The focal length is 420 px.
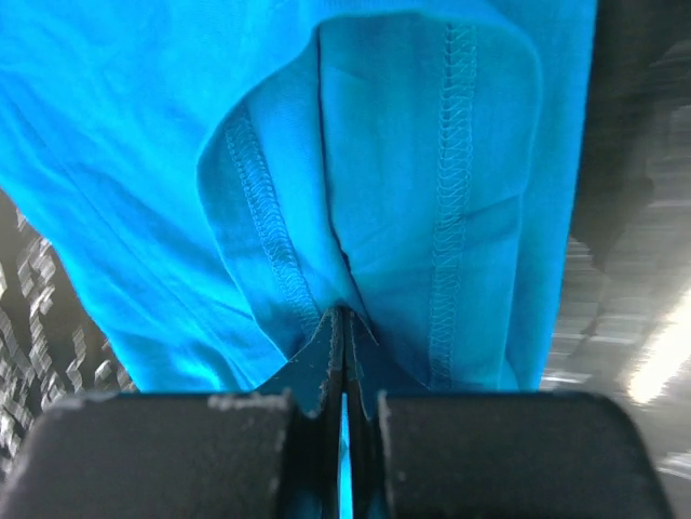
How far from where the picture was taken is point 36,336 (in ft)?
0.835

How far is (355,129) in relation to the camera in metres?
0.111

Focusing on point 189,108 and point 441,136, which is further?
point 189,108

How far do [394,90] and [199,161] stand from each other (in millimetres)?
61

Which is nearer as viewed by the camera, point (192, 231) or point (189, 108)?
point (189, 108)

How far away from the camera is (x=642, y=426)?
0.416ft

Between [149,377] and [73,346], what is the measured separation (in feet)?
0.308

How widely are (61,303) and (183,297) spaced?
4.43 inches

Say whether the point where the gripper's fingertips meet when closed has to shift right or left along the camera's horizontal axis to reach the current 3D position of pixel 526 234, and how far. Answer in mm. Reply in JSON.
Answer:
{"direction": "right", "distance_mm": 48}

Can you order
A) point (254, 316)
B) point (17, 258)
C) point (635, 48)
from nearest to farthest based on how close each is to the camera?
point (635, 48), point (254, 316), point (17, 258)

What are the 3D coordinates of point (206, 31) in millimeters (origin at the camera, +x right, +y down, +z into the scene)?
(-40, -64, 116)

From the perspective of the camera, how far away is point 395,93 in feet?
0.343

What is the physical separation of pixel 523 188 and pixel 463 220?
17mm

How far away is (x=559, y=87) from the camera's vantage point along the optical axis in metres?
0.094

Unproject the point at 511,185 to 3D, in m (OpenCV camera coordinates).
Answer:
(0.041, -0.020, 0.106)

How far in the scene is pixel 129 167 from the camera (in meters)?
0.147

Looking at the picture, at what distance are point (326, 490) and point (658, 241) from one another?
0.097 metres

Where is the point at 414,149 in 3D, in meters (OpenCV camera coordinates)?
(0.017, -0.030, 0.109)

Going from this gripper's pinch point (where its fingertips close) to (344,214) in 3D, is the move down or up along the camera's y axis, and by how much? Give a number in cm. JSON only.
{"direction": "up", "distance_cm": 3.4}

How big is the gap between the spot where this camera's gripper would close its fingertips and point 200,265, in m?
0.055

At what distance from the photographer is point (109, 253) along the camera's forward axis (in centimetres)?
16.5

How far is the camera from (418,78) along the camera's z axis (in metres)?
0.101

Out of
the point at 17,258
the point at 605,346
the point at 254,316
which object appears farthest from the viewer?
the point at 17,258

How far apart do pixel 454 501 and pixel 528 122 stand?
3.60 inches

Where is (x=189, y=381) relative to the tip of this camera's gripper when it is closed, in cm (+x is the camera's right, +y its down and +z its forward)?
(-6.6, 3.0, 2.9)

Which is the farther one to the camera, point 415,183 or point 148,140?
point 148,140

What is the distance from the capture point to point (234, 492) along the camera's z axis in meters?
0.030
